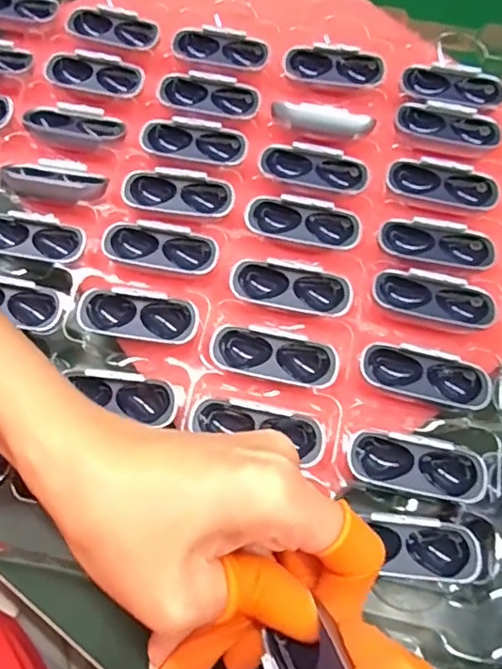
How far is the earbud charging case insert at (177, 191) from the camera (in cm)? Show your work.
Edge pixels: (123, 185), (232, 200)
Physical size ≈ 6.0 cm
Size in the image = √((232 - 123)² + (200 - 185)²) = 110 px
Focal length ≈ 580 px
Distance = focal length · physical size / size in the image = 580 · 6.0 / 110 = 31.6 cm
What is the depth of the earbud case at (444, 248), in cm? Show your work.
Edge pixels: (380, 234), (495, 254)
Physical size ≈ 6.1 cm
Size in the image = √((495 - 380)² + (254 - 234)²) = 117 px
Distance = focal length · physical size / size in the image = 580 · 6.1 / 117 = 30.2 cm
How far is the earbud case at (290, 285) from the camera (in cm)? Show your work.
Edge pixels: (231, 277), (349, 300)
Physical size ≈ 6.1 cm
Size in the image = √((349 - 231)² + (300 - 277)²) = 120 px
Distance = focal length · physical size / size in the image = 580 · 6.1 / 120 = 29.5 cm
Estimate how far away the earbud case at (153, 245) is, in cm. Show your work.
Edge pixels: (103, 239), (216, 258)
Physical size ≈ 6.0 cm
Size in the image = √((216 - 103)² + (258 - 239)²) = 115 px
Distance = focal length · physical size / size in the image = 580 · 6.0 / 115 = 30.3 cm
